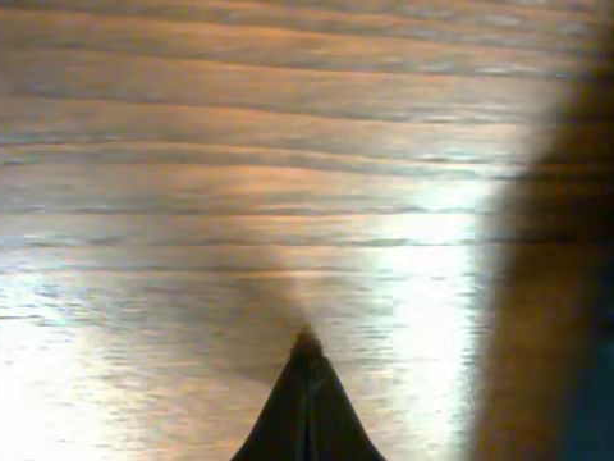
<question>Answer this for the image: the surface at (357, 24) closer to the camera than the surface at (545, 251)? Answer yes or no.</question>
<answer>yes</answer>
<question>0.04 m — is the surface at (541, 147) closer than that to the camera? Answer yes or no.</question>
<answer>no</answer>
<question>camera to the surface at (104, 299) distance pls
(in meters) Answer in a sentence.</question>
<answer>Along the camera's viewing axis, the surface at (104, 299) is 0.085 m out.</answer>
<question>Give me the direct distance from the surface at (466, 220) to the surface at (462, 100). (in meters) Answer in a sentence.</question>
<answer>Measured point to point, the surface at (466, 220) and the surface at (462, 100) are 0.025 m apart.</answer>
<question>Say how far the surface at (541, 147) is from the surface at (104, 299). (in meters) Answer in a sentence.</question>
<answer>The vector from the surface at (541, 147) to the surface at (104, 299) has a length of 0.093 m.</answer>
<question>Next, the distance between the surface at (512, 74) and the surface at (357, 24). (in meters) Answer in a sentence.</question>
<answer>The distance separating the surface at (512, 74) and the surface at (357, 24) is roughly 0.030 m.</answer>
<question>Report the depth value at the surface at (466, 220). (in meters) Tell me briefly.</question>
<answer>The camera depth at the surface at (466, 220) is 0.086 m.</answer>
